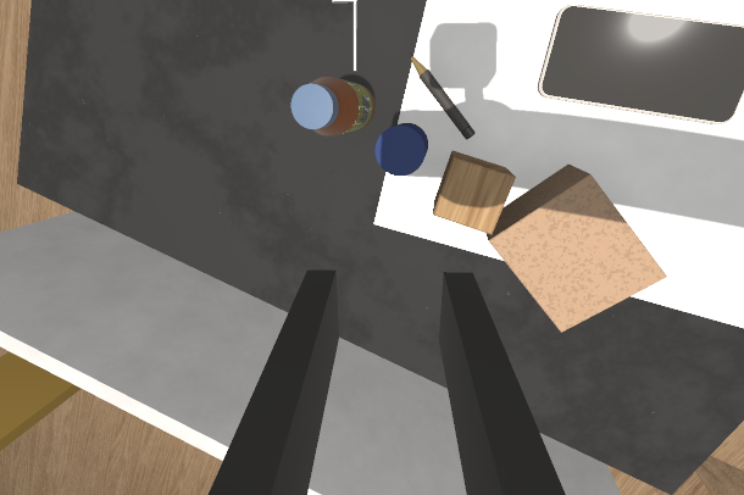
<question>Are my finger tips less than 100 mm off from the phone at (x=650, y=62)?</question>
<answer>Nope</answer>
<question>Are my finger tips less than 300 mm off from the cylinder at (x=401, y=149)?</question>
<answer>Yep</answer>
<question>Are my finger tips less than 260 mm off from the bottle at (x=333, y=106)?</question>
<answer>Yep</answer>
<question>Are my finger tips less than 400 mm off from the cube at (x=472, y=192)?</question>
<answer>Yep</answer>
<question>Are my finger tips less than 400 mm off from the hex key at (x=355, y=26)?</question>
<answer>Yep</answer>
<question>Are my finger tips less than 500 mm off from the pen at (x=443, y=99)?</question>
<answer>Yep</answer>
